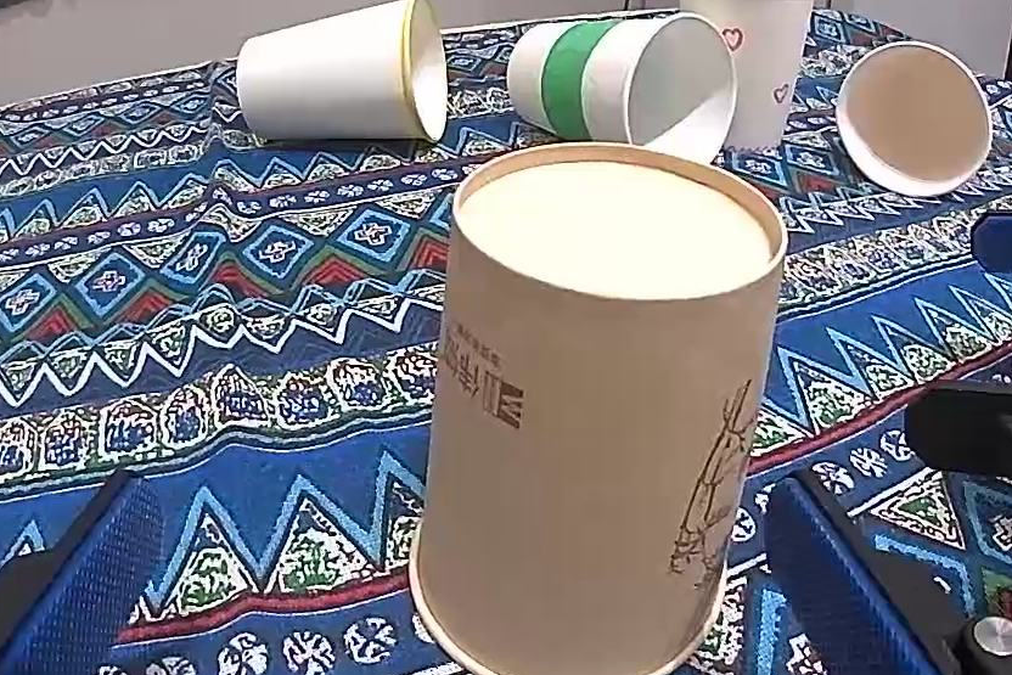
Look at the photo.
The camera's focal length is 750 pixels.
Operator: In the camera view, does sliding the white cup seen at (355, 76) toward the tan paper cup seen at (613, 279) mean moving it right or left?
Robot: right
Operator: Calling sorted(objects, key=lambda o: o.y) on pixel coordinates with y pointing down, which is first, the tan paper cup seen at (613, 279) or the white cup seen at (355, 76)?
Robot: the white cup
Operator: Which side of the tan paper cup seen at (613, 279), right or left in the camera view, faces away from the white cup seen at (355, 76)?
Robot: right
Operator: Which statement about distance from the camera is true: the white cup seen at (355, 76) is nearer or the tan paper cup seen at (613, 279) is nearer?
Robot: the tan paper cup is nearer
